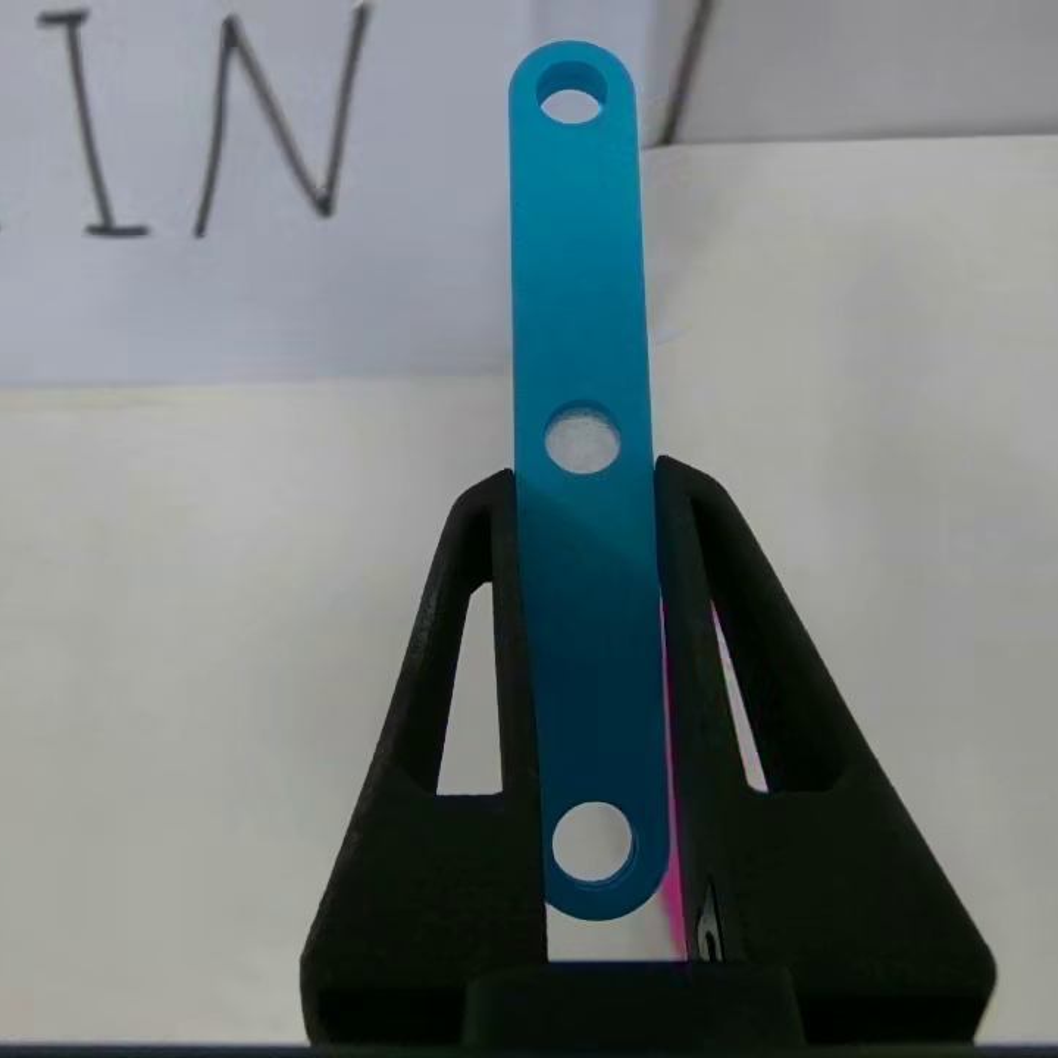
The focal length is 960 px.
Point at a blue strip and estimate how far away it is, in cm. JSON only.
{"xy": [579, 291], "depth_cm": 13.4}
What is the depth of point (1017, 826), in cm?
24.8
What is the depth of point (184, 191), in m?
0.266
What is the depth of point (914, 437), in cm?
28.5
